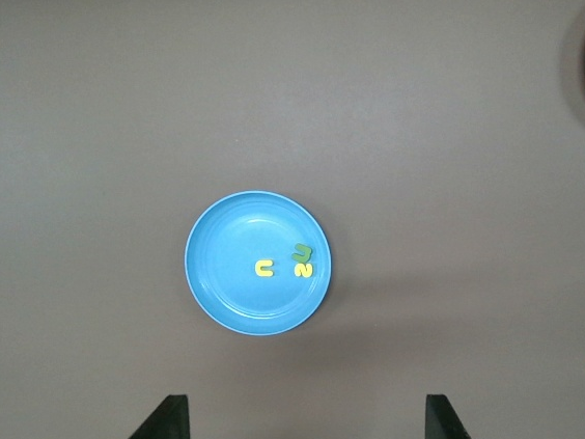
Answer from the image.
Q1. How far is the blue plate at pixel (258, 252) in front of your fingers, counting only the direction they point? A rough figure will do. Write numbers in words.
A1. forty centimetres

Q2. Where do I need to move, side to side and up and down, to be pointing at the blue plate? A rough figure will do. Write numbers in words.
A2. nine centimetres to the left, then three centimetres up

